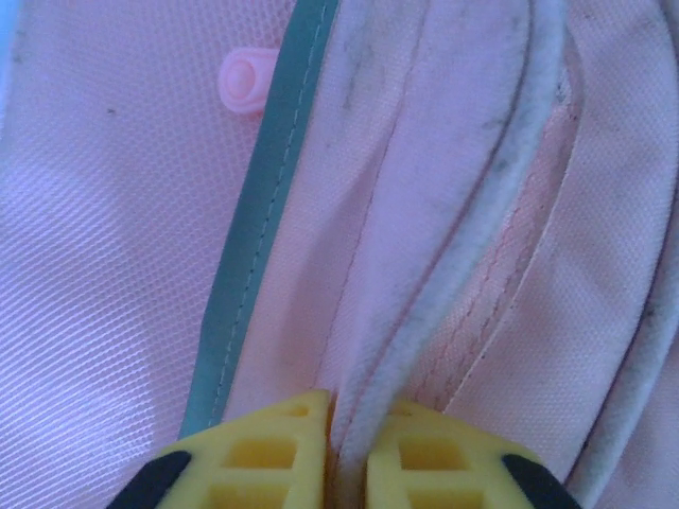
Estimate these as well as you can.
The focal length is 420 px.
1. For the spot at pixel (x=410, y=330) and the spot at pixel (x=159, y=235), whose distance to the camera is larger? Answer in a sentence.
Of the spot at pixel (x=410, y=330) and the spot at pixel (x=159, y=235), the more remote from the camera is the spot at pixel (x=159, y=235).
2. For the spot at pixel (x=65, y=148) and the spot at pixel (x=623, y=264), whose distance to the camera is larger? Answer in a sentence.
Of the spot at pixel (x=65, y=148) and the spot at pixel (x=623, y=264), the more remote from the camera is the spot at pixel (x=65, y=148).
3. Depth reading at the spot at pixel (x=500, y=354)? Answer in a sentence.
The range from the camera to the spot at pixel (x=500, y=354) is 3.6 inches.
